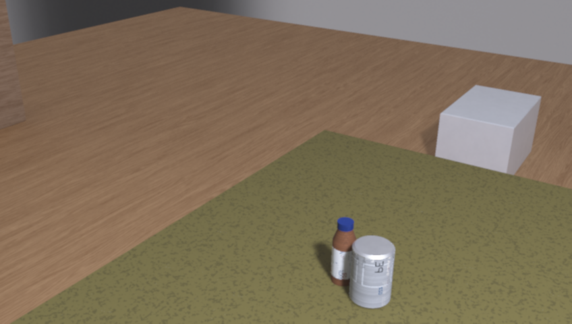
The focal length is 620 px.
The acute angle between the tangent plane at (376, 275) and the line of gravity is 0°.
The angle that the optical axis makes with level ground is 25°.
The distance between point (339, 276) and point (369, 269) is 103 mm.
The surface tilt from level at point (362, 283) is 90°.
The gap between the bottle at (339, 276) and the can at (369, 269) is 12 mm.
